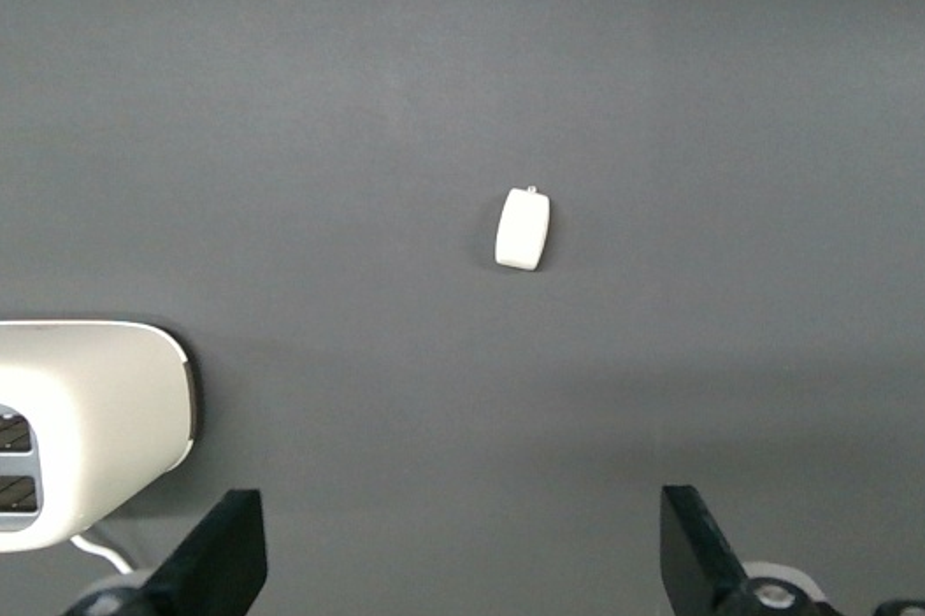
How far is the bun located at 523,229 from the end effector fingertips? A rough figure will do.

Around 0.39 m.

